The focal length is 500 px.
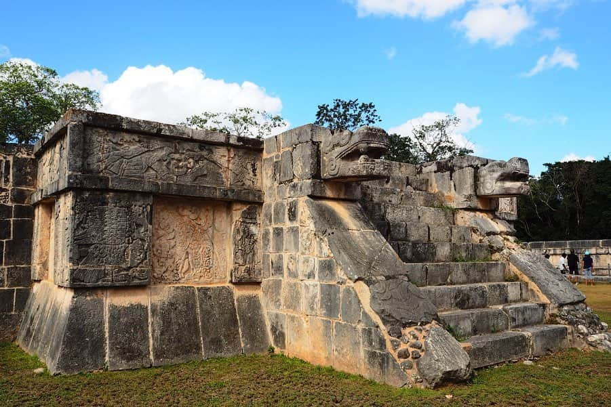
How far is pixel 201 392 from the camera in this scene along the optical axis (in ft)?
14.3

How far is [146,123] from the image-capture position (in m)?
5.53

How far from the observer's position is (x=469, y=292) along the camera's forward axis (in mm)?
5836

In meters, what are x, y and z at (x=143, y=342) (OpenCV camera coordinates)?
(-1.67, 1.43, 5.15)

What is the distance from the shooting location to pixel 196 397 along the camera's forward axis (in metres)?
4.22

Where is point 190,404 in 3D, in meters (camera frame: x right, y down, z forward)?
(-0.93, 1.63, 4.05)

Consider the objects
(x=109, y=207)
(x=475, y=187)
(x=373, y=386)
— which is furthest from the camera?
(x=475, y=187)

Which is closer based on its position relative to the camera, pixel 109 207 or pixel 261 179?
pixel 109 207

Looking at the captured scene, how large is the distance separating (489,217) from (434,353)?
3866mm

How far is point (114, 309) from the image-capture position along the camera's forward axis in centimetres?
511

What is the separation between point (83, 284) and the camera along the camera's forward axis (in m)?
4.97

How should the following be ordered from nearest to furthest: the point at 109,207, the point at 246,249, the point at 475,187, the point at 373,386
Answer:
the point at 373,386, the point at 109,207, the point at 246,249, the point at 475,187

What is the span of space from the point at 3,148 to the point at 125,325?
3.19 metres

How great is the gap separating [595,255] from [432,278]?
15950 millimetres

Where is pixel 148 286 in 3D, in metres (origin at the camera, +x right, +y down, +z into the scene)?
(-1.70, 0.91, 5.45)

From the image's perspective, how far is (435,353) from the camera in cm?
439

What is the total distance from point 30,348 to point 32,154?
254cm

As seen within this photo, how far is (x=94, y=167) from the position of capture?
5.20 meters

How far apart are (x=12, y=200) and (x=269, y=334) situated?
379 cm

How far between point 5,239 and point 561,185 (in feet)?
105

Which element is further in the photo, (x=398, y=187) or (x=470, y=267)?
(x=398, y=187)

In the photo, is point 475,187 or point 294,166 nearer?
point 294,166

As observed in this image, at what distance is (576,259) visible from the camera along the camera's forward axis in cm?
1845
